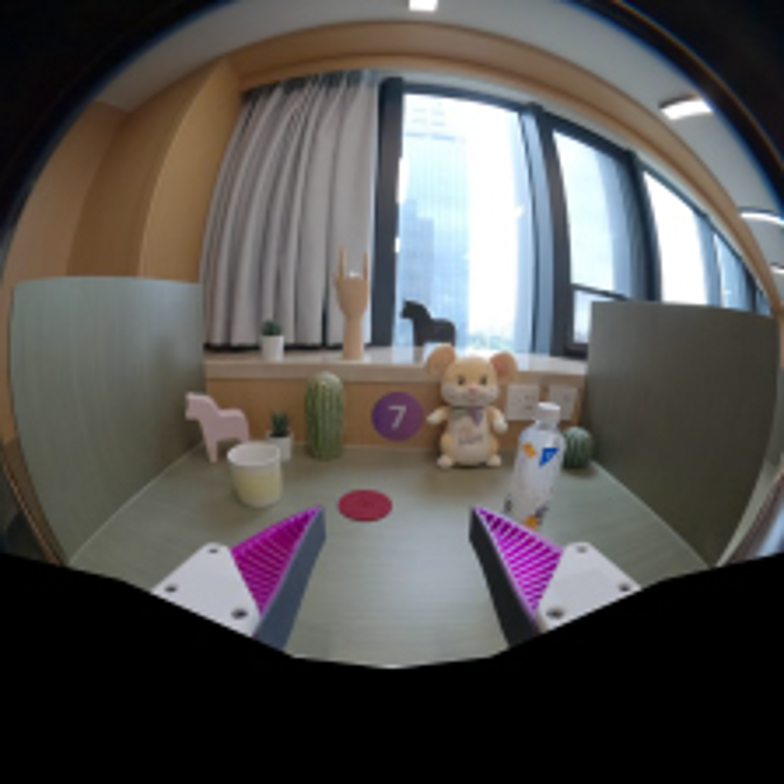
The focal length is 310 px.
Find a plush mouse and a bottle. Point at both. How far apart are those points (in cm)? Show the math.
Plush mouse: pixel (470, 386), depth ≈ 58.8 cm
Bottle: pixel (540, 446), depth ≈ 32.0 cm
Gap across the image ≈ 7.4 cm
Depth gap = 58.8 - 32.0 = 26.8 cm
Total distance = √(gap across the image² + depth gap²) = √(7.4² + 26.8²) = 27.8 cm
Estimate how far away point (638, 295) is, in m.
1.178
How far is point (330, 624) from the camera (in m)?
0.249
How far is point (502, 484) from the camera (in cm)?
56.1
